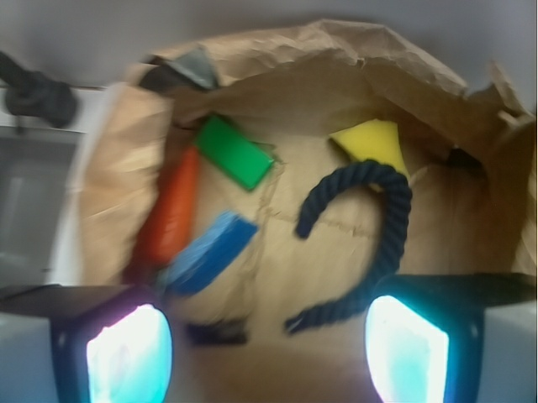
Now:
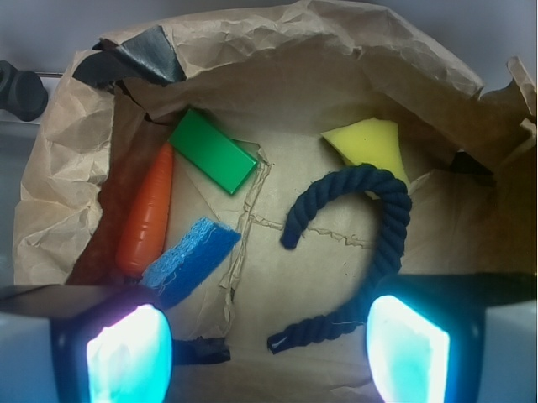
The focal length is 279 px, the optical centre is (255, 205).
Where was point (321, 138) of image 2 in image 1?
[329, 139]
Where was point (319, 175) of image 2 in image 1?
[328, 171]
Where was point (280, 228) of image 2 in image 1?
[293, 221]
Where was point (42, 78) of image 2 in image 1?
[73, 90]
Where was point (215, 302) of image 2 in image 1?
[236, 288]
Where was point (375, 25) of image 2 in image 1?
[374, 40]
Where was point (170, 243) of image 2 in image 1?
[194, 234]
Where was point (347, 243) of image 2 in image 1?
[355, 234]
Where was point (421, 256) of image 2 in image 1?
[423, 243]
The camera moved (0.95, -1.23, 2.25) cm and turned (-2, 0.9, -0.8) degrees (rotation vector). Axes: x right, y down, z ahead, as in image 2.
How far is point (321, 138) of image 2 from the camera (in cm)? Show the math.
Match in image 1: (329, 139)
Lens distortion: small
Corrected for the turn = (329, 139) rotated by (2, -0.9, 0.8) degrees = (326, 130)
Shift in y = 130 - 138 = -8 px, too small to triangulate
Depth: about 21.3 cm
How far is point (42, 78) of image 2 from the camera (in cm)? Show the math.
Match in image 1: (73, 90)
Lens distortion: too large to triangulate
Depth: about 23.9 cm
